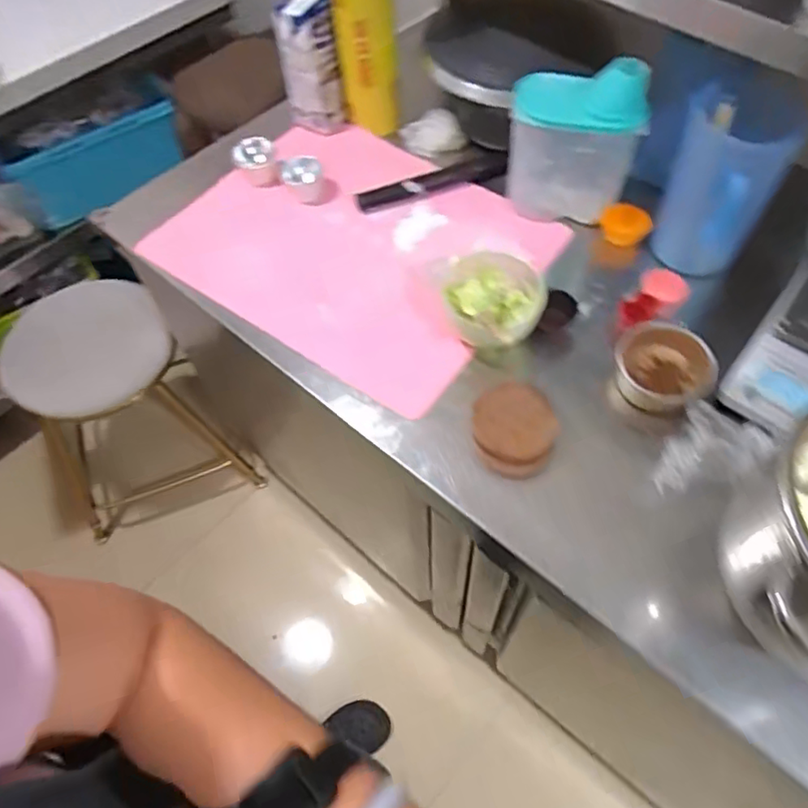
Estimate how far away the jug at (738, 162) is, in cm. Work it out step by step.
Endpoints: (760, 73), (700, 279)
Real size ≈ 26.7 cm
Apparent size = sqrt((760 - 700)^2 + (279 - 73)^2) = 215 px
Focal length ≈ 590 px
Distance from the camera = focal length * real size / apparent size = 590 * 26.7 / 215 = 73.3 cm
